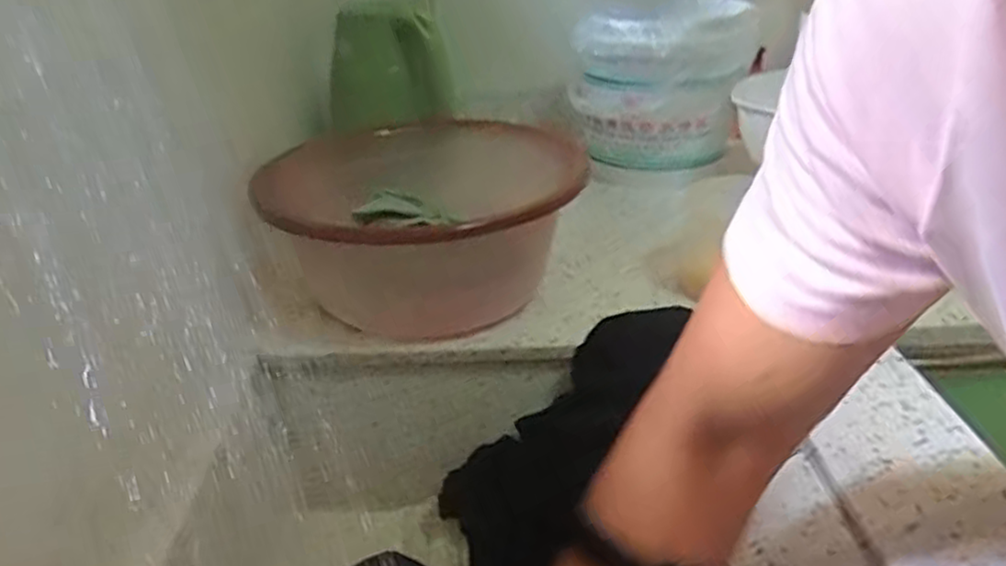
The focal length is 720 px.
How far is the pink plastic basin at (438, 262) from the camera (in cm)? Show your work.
Edges: (252, 205), (588, 160)
Physical size ≈ 34.4 cm
Size in pixels = √((588 - 252)² + (205 - 160)²) = 339 px
Depth = focal length · physical size / size in pixels = 720 · 34.4 / 339 = 73.1 cm
